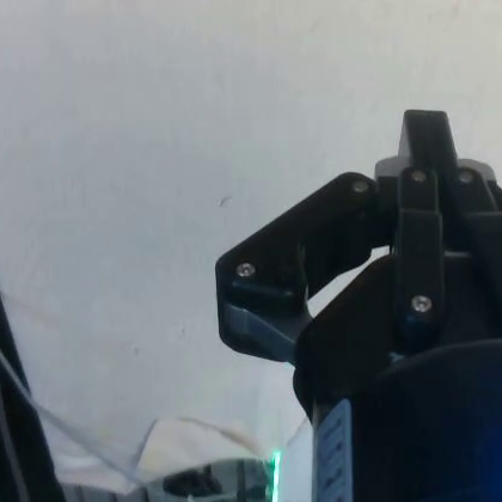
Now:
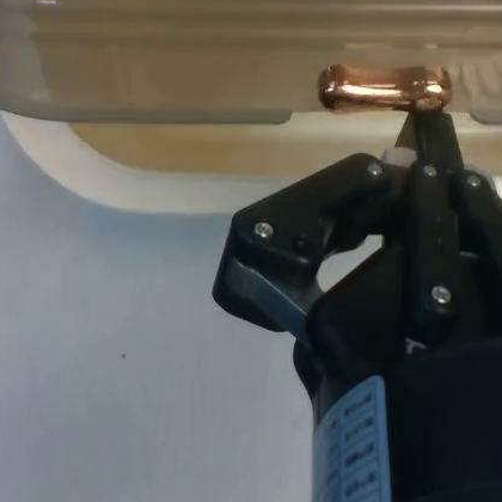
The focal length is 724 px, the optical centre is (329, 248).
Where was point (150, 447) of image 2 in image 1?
[165, 44]
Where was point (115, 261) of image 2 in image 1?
out of view
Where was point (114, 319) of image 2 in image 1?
out of view
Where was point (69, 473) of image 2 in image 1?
[87, 70]
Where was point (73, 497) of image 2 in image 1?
[93, 95]
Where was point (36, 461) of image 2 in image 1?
[52, 56]
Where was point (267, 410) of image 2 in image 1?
[284, 7]
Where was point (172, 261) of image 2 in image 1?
out of view
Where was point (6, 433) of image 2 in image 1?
[18, 23]
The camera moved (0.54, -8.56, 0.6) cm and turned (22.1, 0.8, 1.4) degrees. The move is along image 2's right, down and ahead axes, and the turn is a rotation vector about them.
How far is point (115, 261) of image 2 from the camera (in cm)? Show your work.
Same point in image 1: out of view, so can't triangulate
Depth by eye ≈ 51.9 cm
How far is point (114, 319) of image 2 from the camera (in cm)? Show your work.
Same point in image 1: out of view, so can't triangulate
Depth by eye ≈ 53.2 cm
